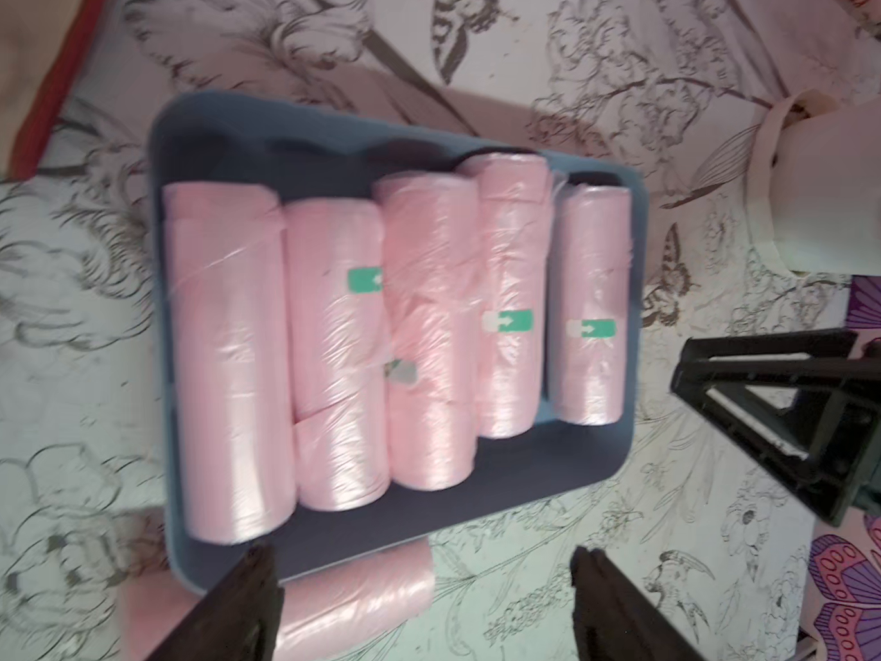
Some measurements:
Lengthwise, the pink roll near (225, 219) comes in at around 0.13 m.
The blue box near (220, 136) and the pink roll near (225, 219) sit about 0.05 m from each other.
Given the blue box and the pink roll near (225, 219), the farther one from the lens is the blue box.
